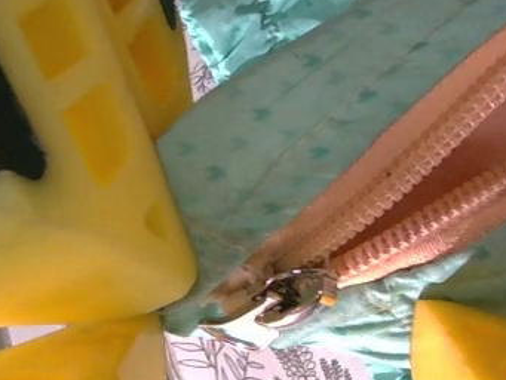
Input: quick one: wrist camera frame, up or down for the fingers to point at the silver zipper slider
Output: Up.
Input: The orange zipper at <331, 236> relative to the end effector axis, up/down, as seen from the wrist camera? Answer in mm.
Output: 24 millimeters up in the wrist view.
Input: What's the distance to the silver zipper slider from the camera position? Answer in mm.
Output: Its depth is about 81 millimeters.
